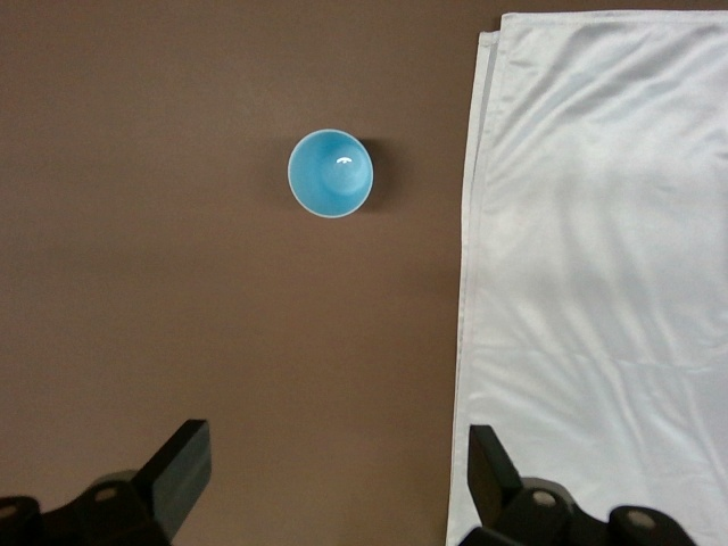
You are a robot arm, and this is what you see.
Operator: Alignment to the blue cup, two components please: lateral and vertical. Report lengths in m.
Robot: 0.029 to the left, 0.155 up
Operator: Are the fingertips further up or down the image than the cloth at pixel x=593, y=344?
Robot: down
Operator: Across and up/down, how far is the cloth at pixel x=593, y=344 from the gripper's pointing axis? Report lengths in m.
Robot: 0.261 to the right, 0.040 down
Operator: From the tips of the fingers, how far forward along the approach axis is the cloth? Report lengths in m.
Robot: 0.322
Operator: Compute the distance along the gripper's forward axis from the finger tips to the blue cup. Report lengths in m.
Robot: 0.314
